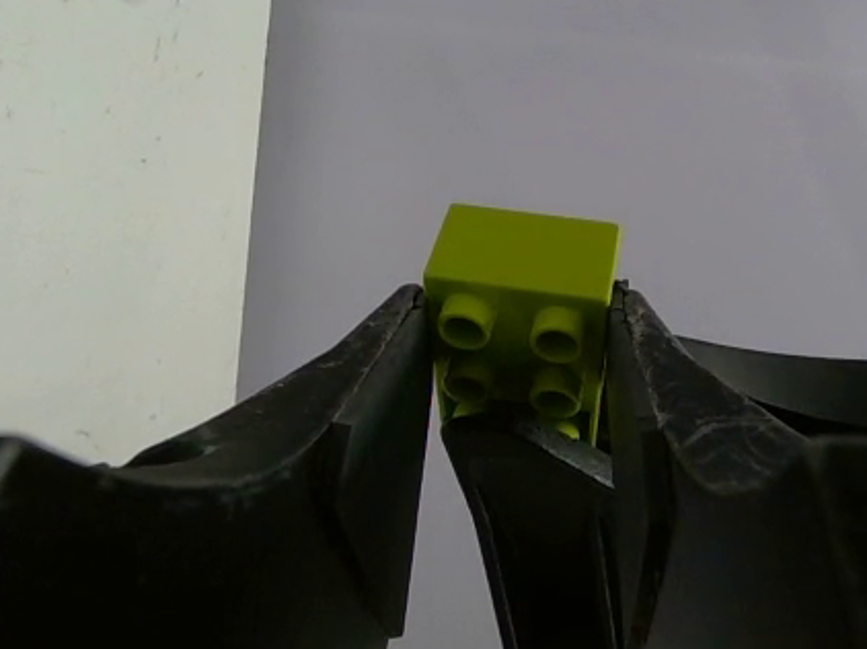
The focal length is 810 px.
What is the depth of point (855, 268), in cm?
74.5
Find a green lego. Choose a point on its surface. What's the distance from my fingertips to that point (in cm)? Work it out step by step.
Where the fingertips would meet: at (520, 306), depth ≈ 14.9 cm
Green lego: at (516, 284), depth ≈ 13.1 cm
Forward = object depth − fingertip depth = 13.1 − 14.9 = -1.8 cm
Right of the fingertips ≈ 0.0 cm
Down from the fingertips ≈ -0.6 cm
Straight-line distance = √(forward² + right² + down²) = √((-1.8)² + 0.0² + (-0.6)²) = 1.9 cm
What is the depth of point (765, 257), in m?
0.743
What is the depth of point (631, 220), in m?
0.744
